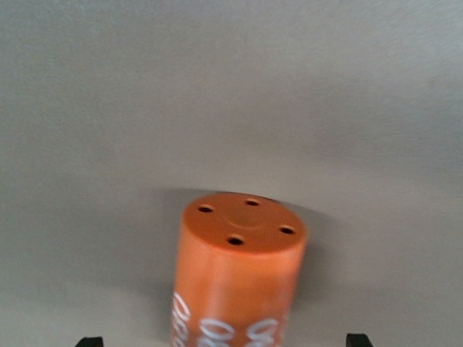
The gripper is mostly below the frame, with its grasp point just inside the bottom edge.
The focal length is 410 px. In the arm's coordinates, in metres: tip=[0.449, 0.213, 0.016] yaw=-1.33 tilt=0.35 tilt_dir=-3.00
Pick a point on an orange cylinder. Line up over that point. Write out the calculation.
Orange cylinder: at (242, 241)
Going straight down, the gripper lands at: (227, 344)
Offset right in the picture ≈ 0.008 m
Offset up in the picture ≈ 0.053 m
Picture right, in the arm's axes = (cos(yaw), sin(yaw)) = (cos(-1.33), sin(-1.33)) = (0.238, -0.971)
Picture up, in the arm's axes = (-sin(yaw), cos(yaw)) = (0.971, 0.238)
Move = offset right · picture right + offset up · picture up = 0.008 · (0.238, -0.971) + 0.053 · (0.971, 0.238) = (0.053, 0.005) m
New position = tip + move = (0.449, 0.213) + (0.053, 0.005) = (0.502, 0.218) m
Length of the move = √(0.053² + 0.005²) = 0.053 m
Already lined up (within 0.02 m)? 0.053 ≥ 0.02, so no
